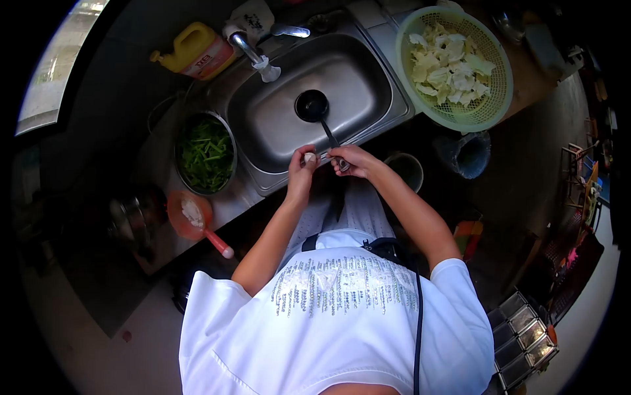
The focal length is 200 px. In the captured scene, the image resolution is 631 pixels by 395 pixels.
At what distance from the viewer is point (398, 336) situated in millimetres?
174

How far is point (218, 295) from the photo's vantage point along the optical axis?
26.9 centimetres

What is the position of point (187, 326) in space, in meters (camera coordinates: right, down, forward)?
(-0.184, 0.180, 0.196)

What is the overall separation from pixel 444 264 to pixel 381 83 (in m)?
0.52

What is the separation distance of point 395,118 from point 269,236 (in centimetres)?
44.9

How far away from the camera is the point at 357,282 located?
246mm

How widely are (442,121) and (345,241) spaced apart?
1.253 ft

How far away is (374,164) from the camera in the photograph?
15.81 inches

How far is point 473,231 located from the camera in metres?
1.03

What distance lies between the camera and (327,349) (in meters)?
0.17

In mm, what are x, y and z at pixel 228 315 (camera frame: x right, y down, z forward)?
(-124, 162, 227)

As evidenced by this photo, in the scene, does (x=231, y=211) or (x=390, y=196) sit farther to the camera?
(x=231, y=211)

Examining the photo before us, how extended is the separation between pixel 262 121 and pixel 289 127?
9.9cm

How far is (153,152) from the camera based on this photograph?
1.869 feet

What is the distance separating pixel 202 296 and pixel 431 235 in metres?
0.41

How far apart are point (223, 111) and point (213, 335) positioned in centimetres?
59.5

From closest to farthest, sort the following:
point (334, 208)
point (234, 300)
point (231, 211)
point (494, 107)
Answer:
point (234, 300) < point (494, 107) < point (231, 211) < point (334, 208)

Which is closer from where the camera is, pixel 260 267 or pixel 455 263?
pixel 455 263

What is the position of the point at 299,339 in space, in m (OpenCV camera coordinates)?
(-0.020, 0.150, 0.176)

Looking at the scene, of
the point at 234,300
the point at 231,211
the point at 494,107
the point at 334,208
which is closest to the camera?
the point at 234,300

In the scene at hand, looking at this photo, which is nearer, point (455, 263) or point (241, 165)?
point (455, 263)

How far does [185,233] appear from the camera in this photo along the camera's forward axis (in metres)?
0.60

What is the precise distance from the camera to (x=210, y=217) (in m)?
0.64
